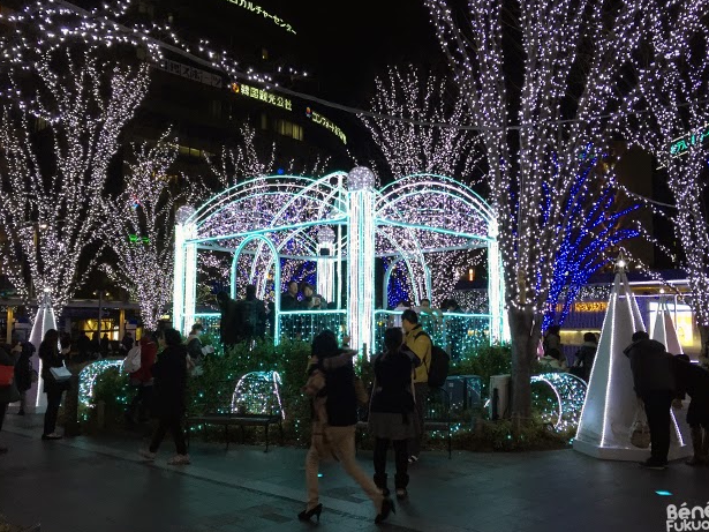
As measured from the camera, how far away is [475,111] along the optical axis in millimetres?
9810

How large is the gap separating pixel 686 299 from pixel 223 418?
1560 cm

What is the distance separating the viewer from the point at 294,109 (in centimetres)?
5893

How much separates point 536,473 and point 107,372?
6.93 meters

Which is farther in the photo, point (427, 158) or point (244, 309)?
point (427, 158)

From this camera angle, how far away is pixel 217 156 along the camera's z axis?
46420mm

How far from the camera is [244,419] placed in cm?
890

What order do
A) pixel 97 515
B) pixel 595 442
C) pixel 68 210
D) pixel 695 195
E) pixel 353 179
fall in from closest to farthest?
pixel 97 515 < pixel 595 442 < pixel 353 179 < pixel 695 195 < pixel 68 210

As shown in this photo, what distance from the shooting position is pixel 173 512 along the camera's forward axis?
609 centimetres

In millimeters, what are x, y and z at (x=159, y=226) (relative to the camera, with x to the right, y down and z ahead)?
(-8427, -1696, 30065)

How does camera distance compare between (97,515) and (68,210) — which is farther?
(68,210)

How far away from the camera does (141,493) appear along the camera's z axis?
680 centimetres

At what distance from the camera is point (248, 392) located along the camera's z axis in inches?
391

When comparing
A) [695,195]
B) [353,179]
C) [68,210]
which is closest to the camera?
[353,179]

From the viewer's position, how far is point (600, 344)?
29.0 ft

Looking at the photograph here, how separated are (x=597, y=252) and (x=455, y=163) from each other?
663cm

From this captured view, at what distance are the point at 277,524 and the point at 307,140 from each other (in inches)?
2272

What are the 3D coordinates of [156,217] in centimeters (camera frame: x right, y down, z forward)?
(-830, -203, 2910)

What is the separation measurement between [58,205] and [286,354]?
42.6 feet

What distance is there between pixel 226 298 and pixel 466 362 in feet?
13.6

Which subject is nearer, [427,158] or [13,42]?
[13,42]

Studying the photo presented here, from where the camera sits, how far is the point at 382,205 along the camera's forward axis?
11.5 meters

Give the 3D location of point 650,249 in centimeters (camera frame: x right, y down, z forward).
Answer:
(1390, -76, 3243)
